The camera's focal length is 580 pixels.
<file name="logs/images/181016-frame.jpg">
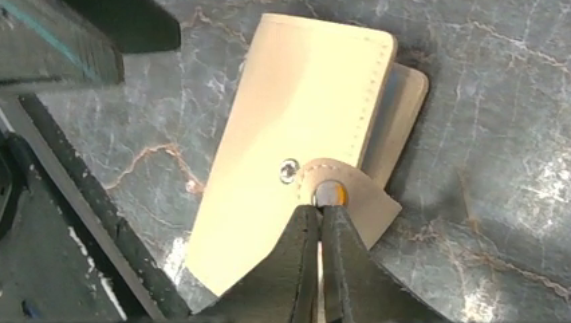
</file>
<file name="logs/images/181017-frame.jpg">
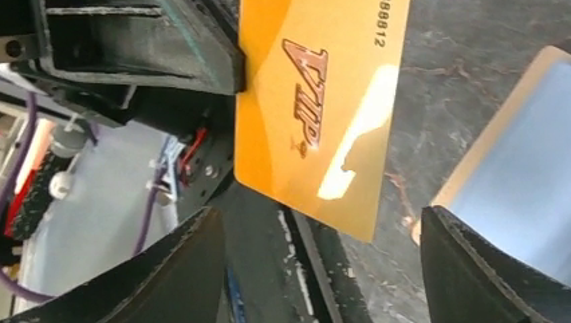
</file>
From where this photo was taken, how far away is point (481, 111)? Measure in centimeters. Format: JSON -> {"value_cm": 26.3}
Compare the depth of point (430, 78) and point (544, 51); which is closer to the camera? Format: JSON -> {"value": "point (544, 51)"}
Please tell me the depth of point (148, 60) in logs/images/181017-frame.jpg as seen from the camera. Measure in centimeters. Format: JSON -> {"value_cm": 19.7}
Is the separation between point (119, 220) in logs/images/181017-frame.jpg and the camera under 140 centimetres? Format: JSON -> {"value": true}
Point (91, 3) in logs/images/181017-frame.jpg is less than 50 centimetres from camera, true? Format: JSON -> {"value": true}
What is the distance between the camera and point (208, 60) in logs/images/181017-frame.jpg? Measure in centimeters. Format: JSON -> {"value_cm": 17.5}
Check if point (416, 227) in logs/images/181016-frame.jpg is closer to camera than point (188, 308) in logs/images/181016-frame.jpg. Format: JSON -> {"value": true}
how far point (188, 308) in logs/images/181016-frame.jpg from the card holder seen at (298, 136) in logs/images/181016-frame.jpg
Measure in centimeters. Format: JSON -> {"value_cm": 11.0}
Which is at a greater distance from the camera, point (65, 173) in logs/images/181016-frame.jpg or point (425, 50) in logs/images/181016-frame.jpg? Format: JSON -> {"value": "point (65, 173) in logs/images/181016-frame.jpg"}
